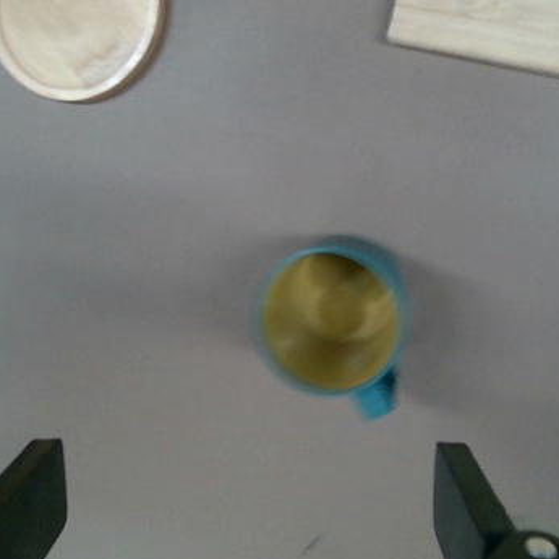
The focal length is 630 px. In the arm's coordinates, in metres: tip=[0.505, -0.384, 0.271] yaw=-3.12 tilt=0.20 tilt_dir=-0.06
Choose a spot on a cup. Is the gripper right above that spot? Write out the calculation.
Cup: pixel (332, 310)
Going straight down, the gripper lands at: (352, 301)
Gap right in the image ≈ -0.014 m
Gap up in the image ≈ -0.006 m
Image right, in the arm's axes = (cos(yaw), sin(yaw)) = (cos(-3.12), sin(-3.12)) = (-1.000, -0.022)
Image up, in the arm's axes = (-sin(yaw), cos(yaw)) = (0.022, -1.000)
Move = gap right * image right + gap up * image up = -0.014 * (-1.000, -0.022) + (-0.006) * (0.022, -1.000) = (0.014, 0.006) m
Target = tip + move = (0.505, -0.384) + (0.014, 0.006) = (0.519, -0.378) m
Length of the move = sqrt(0.014^2 + 0.006^2) = 0.015 m
Lined up (within 0.02 m)? 0.015 < 0.02, so yes
